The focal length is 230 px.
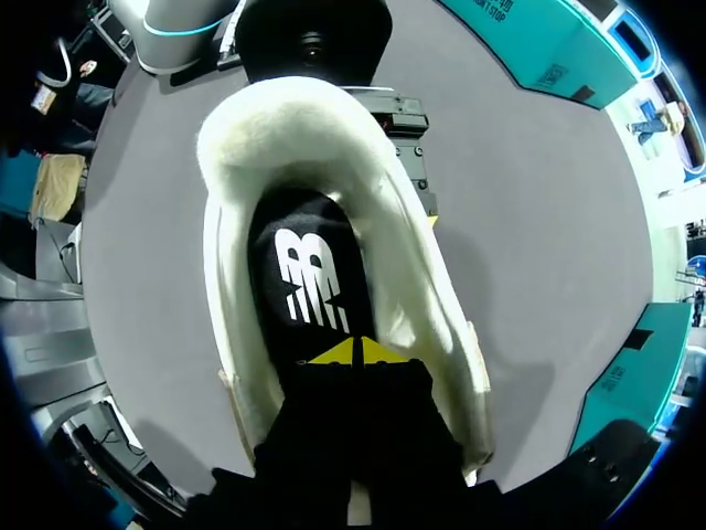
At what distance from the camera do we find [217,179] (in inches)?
2.24

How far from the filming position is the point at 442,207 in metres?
0.16

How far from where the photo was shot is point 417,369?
0.252ft

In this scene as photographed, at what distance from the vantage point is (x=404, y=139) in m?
0.12

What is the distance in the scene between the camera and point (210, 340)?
0.15 m

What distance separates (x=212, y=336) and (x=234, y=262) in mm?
113

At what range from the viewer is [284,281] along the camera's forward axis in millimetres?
109

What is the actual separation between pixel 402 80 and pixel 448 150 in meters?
0.08

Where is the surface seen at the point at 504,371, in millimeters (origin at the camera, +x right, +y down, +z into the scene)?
(124, 99, 152)

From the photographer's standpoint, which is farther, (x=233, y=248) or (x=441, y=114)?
(x=441, y=114)

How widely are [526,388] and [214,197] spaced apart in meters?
0.27

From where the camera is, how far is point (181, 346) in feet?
0.47

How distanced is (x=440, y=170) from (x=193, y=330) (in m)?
0.23

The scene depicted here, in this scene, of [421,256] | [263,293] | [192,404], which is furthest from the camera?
[192,404]

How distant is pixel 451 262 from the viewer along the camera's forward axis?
0.16 meters

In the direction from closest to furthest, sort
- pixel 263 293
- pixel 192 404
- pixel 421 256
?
pixel 421 256 < pixel 263 293 < pixel 192 404

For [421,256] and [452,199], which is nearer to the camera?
[421,256]

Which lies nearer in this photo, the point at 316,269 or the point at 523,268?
the point at 316,269

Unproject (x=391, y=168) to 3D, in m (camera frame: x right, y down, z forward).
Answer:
(0.010, -0.026, 0.067)

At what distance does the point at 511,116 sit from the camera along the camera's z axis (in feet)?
0.56

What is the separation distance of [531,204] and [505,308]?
9.5 centimetres

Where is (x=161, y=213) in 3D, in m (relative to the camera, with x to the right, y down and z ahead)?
(-0.177, -0.037, 0.153)

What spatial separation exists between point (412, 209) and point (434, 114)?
0.15m
